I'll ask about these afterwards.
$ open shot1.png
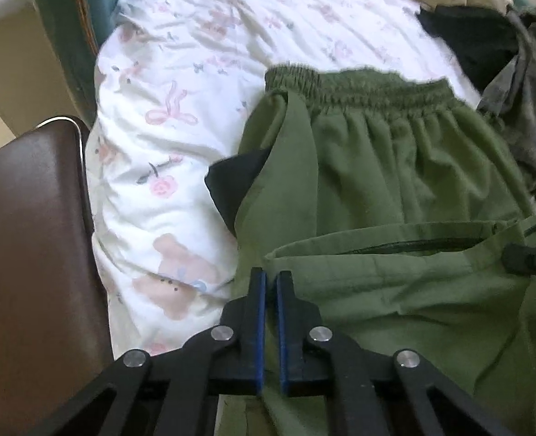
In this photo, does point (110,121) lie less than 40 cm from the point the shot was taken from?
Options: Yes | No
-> Yes
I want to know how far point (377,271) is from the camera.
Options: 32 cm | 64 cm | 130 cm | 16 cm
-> 16 cm
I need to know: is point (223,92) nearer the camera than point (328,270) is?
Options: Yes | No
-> No
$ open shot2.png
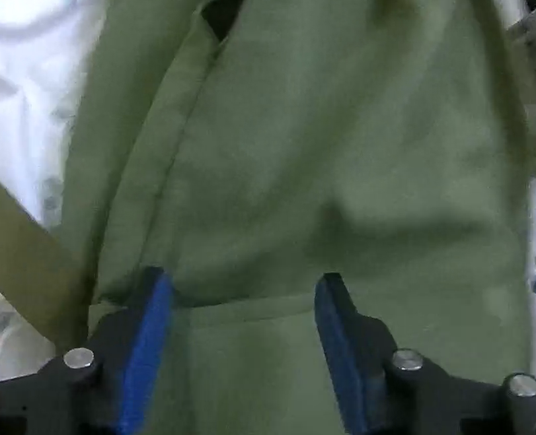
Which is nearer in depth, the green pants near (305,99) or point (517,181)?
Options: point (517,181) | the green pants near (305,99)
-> the green pants near (305,99)
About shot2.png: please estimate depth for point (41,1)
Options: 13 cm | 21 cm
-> 13 cm
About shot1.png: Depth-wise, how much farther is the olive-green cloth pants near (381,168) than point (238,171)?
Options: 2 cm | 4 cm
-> 4 cm
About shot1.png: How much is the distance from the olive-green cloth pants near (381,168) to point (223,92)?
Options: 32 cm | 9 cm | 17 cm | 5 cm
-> 17 cm
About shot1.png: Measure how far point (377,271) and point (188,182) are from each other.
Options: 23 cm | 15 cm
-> 15 cm
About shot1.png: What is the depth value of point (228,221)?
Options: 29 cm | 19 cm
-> 19 cm
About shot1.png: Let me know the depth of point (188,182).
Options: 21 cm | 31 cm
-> 21 cm
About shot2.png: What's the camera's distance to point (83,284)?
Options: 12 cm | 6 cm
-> 12 cm
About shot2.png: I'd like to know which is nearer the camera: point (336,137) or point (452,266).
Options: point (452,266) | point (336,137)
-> point (336,137)
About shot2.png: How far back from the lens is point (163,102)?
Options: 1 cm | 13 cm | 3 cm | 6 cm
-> 13 cm
